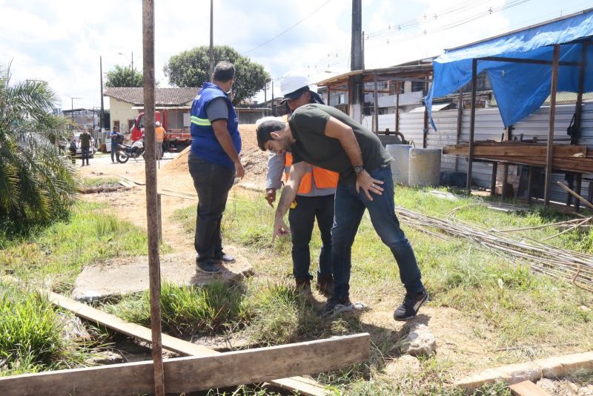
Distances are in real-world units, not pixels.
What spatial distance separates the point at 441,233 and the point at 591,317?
2403 millimetres

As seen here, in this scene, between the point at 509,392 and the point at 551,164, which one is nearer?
the point at 509,392

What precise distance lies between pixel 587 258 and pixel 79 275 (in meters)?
4.45

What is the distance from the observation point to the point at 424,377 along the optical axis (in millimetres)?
2635

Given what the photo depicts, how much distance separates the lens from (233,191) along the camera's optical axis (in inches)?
380

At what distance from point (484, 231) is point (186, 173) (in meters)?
10.5

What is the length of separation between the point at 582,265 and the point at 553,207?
3414 mm

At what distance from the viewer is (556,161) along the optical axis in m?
7.32

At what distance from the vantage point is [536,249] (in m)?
4.72

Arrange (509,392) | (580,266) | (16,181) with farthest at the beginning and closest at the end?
1. (16,181)
2. (580,266)
3. (509,392)

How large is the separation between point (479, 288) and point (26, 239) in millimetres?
4953

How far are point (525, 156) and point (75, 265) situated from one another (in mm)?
6711

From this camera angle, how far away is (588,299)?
12.1 ft

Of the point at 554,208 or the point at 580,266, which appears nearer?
the point at 580,266

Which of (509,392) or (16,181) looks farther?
(16,181)

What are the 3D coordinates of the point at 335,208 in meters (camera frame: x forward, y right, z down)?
(3.49, 0.27, 0.07)

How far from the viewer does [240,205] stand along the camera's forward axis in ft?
25.2

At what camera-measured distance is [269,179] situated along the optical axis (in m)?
3.75

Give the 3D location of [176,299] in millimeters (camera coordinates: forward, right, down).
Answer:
(3488, -849, 718)

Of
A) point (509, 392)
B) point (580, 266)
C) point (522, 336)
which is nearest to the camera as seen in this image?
point (509, 392)

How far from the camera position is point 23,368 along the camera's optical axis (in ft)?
8.64

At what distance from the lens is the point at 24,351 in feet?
9.12

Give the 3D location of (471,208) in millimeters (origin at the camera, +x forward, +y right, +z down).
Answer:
(7191, 2547, 156)
